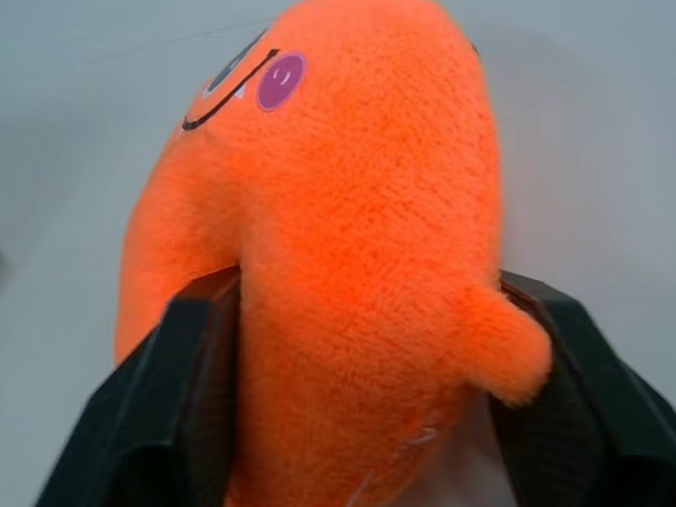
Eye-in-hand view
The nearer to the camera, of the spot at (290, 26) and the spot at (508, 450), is the spot at (508, 450).
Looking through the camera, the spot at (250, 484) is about 7.9 centimetres away.
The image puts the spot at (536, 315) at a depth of 7.3 centimetres.
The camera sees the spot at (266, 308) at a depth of 7.7 centimetres.
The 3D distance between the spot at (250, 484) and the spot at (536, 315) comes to 4.9 centimetres.
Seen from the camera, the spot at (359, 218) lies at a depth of 7.7 centimetres.
